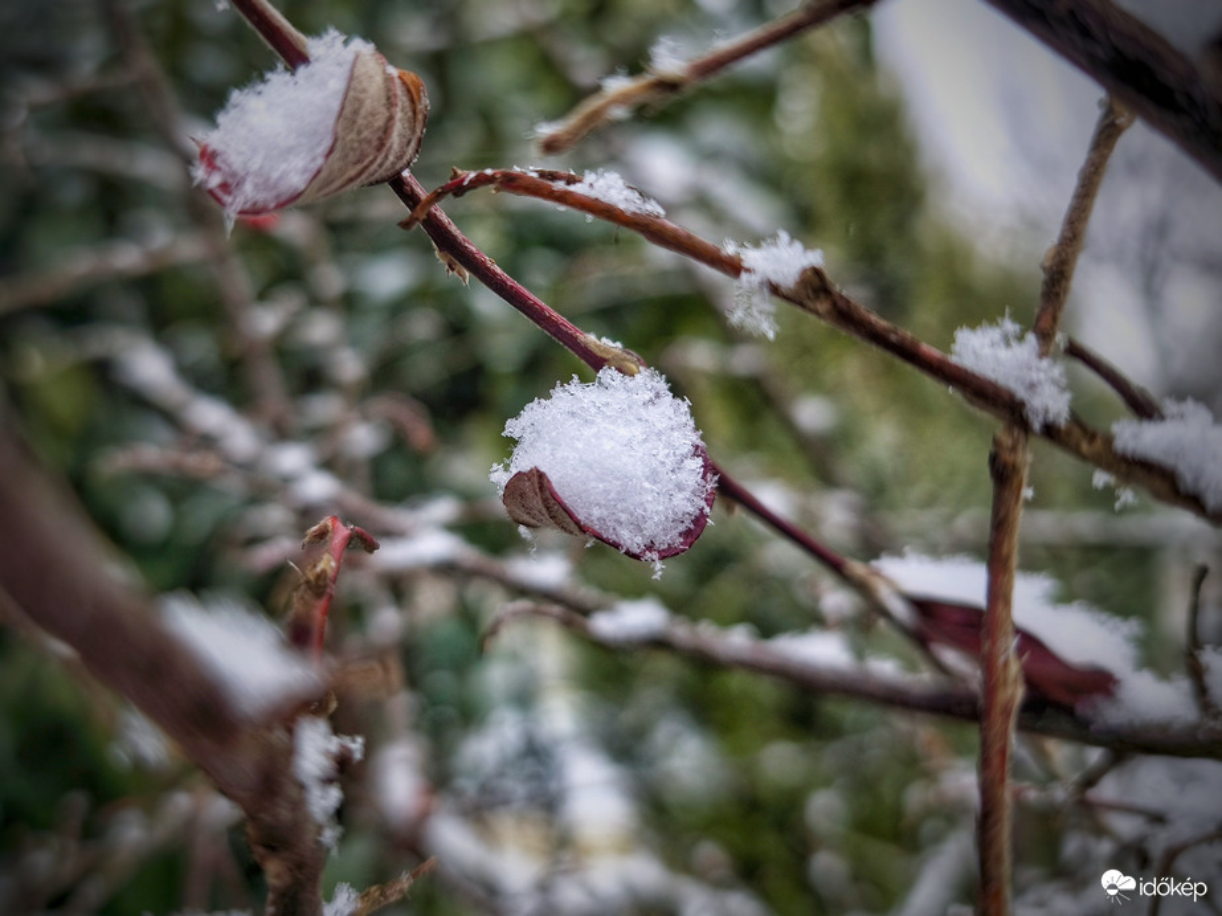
Input: I'm curious how long the snow clump on bud at (313, 130) is. I need it in metres. Answer in a sentence.
Output: The span of the snow clump on bud at (313, 130) along its longest direction is 0.03 metres.
